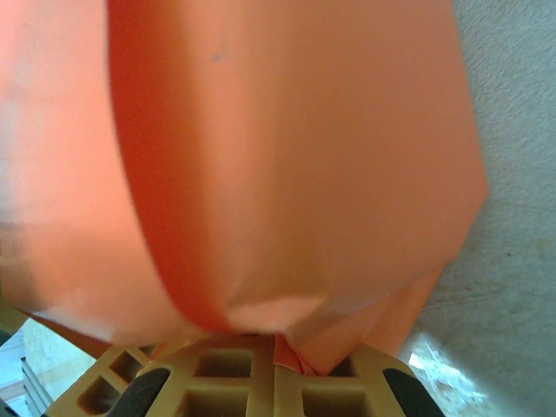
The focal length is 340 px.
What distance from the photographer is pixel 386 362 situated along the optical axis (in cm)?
6.6

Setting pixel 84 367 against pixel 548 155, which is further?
pixel 84 367

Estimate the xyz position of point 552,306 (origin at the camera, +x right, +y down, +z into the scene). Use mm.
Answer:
(60, 22, 74)

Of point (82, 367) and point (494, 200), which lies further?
point (82, 367)

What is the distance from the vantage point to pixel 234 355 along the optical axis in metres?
0.072

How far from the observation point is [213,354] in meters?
0.072

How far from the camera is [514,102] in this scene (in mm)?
75

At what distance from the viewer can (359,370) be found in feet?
0.210

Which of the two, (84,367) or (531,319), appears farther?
(84,367)

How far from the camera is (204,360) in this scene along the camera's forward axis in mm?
70

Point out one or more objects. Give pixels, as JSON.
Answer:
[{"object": "paper", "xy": [304, 174]}]

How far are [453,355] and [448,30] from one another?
8.0cm

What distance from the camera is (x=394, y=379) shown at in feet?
0.199

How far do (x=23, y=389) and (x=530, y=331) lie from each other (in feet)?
2.514

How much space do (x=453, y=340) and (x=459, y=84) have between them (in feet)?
0.210

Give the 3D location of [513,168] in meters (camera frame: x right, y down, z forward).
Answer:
(0.054, -0.008, 0.076)

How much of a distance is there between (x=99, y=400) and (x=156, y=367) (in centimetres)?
5.9

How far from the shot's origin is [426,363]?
0.310ft
